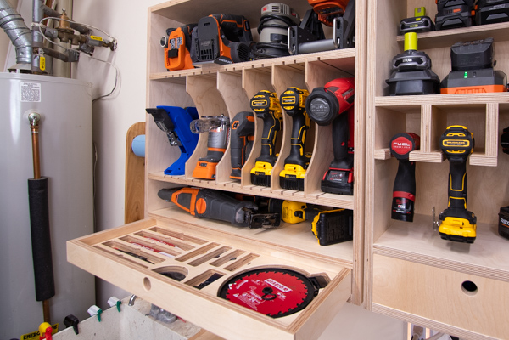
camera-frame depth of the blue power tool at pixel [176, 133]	116.4cm
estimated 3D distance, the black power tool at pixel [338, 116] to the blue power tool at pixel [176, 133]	47.6cm
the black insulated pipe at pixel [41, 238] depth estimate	134.3cm
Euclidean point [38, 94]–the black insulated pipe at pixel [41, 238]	46.6cm
